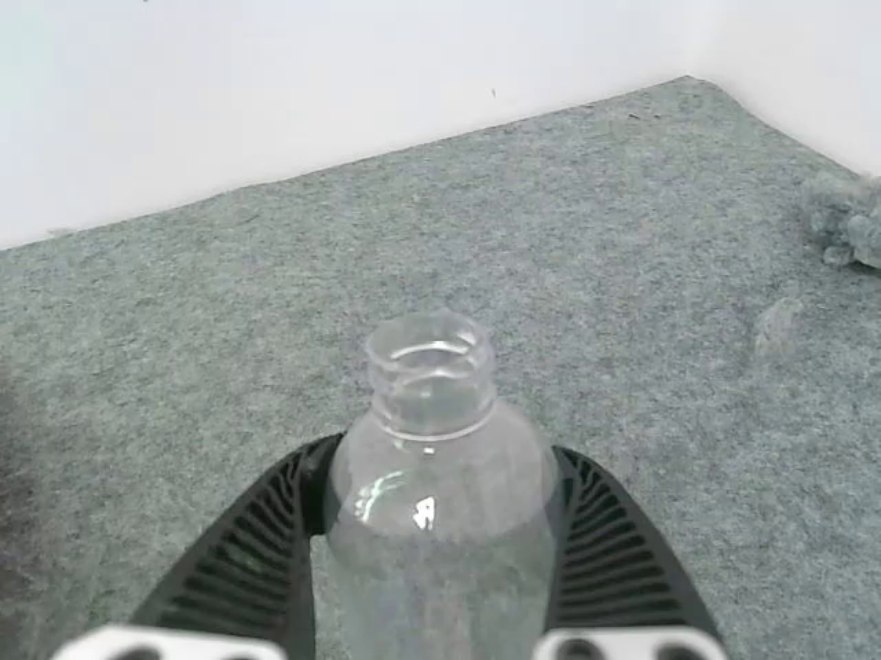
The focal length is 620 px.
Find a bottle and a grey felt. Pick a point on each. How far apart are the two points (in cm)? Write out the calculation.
Bottle: at (445, 502), depth ≈ 10.6 cm
Grey felt: at (683, 343), depth ≈ 30.0 cm
Offset across the image ≈ 11.5 cm
Depth offset = 30.0 − 10.6 = 19.4 cm
Total distance = √(offset across the image² + depth offset²) = √(11.5² + 19.4²) = 22.6 cm
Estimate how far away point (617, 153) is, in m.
0.417
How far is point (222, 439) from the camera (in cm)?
28.3
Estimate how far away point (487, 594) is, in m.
0.109
